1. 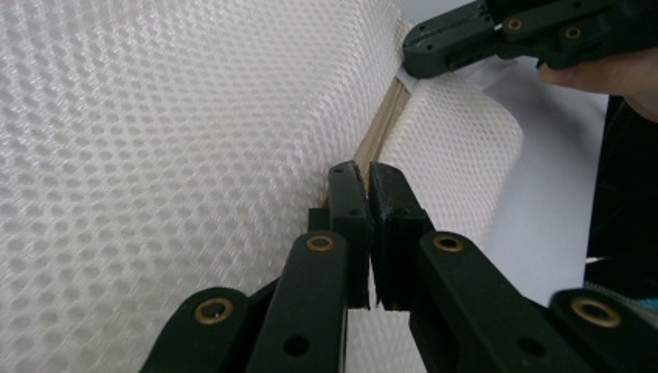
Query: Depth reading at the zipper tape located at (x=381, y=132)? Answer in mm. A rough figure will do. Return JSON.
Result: {"value_mm": 160}
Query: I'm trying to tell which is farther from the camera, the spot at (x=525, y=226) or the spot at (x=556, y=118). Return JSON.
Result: {"value": "spot at (x=556, y=118)"}
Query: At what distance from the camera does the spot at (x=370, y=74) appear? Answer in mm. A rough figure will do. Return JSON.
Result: {"value_mm": 161}
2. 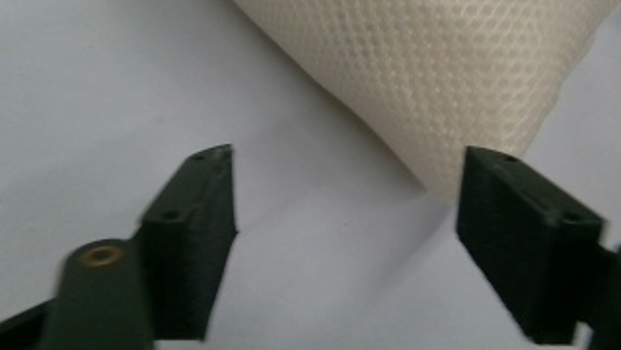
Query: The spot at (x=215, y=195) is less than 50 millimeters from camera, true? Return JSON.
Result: {"value": false}
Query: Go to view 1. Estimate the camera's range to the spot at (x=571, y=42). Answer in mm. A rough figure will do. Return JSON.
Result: {"value_mm": 140}
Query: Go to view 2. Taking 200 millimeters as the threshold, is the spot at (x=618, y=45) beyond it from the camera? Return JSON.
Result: {"value": true}
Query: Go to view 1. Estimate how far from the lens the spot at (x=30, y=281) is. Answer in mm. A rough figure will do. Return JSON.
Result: {"value_mm": 89}
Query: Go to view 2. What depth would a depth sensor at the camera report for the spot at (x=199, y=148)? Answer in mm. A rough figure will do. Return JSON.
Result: {"value_mm": 163}
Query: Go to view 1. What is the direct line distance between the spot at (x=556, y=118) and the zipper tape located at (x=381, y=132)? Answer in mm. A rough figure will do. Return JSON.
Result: {"value_mm": 162}
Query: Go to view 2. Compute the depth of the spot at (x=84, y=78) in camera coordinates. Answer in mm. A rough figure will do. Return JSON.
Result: {"value_mm": 158}
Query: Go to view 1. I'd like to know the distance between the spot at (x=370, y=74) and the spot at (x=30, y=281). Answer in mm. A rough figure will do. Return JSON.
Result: {"value_mm": 146}
